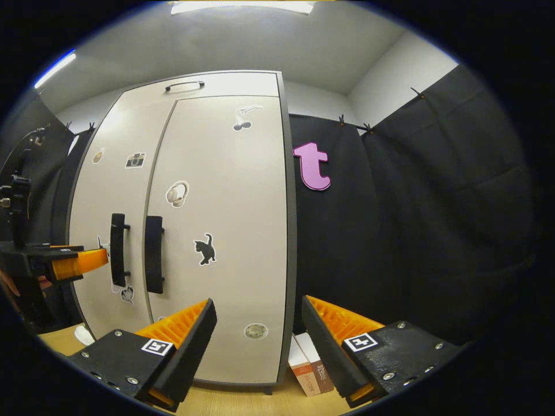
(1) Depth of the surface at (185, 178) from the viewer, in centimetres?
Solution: I'd say 29.6 cm.
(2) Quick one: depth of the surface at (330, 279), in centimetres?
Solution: It's roughly 71.9 cm from the lens.
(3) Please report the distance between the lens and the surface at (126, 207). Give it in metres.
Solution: Roughly 0.266 m.
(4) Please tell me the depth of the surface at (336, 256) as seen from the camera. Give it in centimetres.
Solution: Looks like 74.7 cm.
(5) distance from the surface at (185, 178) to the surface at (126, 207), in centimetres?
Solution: Best guess: 14.0 cm.
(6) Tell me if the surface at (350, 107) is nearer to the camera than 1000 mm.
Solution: no
